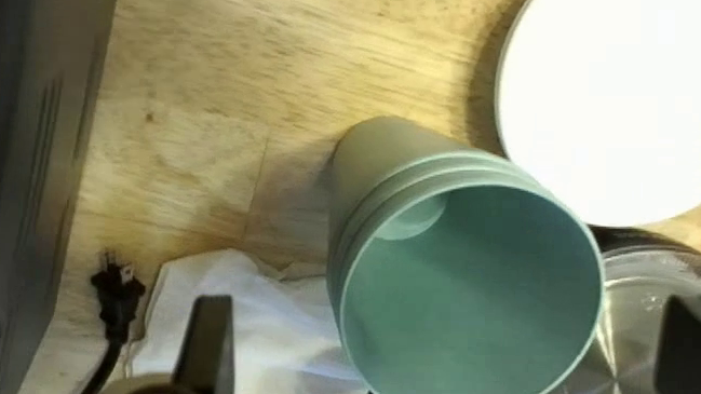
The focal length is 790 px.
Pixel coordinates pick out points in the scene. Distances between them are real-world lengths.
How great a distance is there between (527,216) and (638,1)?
0.444 feet

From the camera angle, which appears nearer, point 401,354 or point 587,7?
point 401,354

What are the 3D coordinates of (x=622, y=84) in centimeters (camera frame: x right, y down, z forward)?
(13.1, -5.4, 39.7)

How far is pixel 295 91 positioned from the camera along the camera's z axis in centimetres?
38.9

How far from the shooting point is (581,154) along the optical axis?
39.7cm

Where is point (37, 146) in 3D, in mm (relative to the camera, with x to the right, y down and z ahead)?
(-85, -14, 212)

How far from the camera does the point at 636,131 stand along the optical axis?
1.328ft

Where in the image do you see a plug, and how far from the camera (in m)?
[117, 290], 0.400 m

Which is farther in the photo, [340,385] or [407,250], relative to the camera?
[340,385]

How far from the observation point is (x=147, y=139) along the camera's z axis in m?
0.386

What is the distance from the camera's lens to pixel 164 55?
0.374m

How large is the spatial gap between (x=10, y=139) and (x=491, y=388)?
0.190 meters

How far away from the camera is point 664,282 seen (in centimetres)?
39.3

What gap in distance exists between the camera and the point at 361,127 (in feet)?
1.267

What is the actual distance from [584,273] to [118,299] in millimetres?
235

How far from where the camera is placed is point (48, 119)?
21.8 cm

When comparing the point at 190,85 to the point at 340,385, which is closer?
the point at 190,85

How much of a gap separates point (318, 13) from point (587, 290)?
0.182 meters
